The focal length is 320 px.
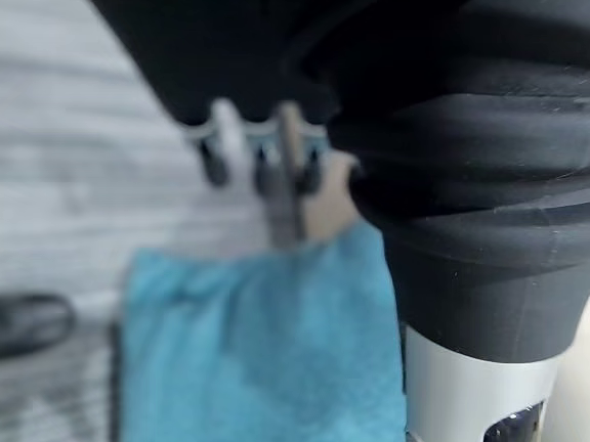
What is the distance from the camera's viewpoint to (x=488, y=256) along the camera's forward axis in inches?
2.48

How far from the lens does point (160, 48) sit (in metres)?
0.092

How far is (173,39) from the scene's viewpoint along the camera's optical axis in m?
0.088

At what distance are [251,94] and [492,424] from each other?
4.83 inches

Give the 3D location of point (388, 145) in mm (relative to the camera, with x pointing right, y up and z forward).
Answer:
(19, 15, 67)

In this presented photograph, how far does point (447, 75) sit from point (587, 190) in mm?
37

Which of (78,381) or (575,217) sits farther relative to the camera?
(78,381)

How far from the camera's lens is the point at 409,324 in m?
0.091

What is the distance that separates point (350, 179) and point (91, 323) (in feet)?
1.743

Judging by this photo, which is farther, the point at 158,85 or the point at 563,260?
the point at 158,85

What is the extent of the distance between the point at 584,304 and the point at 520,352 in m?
0.019

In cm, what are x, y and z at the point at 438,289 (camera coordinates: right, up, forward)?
(3.5, -1.7, 7.7)

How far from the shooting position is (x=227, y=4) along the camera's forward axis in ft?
0.254

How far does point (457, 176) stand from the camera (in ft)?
0.207

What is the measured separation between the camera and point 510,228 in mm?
62

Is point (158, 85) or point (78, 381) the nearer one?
point (158, 85)

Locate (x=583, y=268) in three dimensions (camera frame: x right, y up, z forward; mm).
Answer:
(63, -10, 68)

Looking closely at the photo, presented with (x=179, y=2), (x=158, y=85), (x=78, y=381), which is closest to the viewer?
(x=179, y=2)

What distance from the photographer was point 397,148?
0.066m

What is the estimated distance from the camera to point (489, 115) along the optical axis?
5.7cm

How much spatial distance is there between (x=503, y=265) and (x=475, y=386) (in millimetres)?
36

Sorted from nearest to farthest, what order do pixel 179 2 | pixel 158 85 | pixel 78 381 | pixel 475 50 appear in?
pixel 475 50 < pixel 179 2 < pixel 158 85 < pixel 78 381
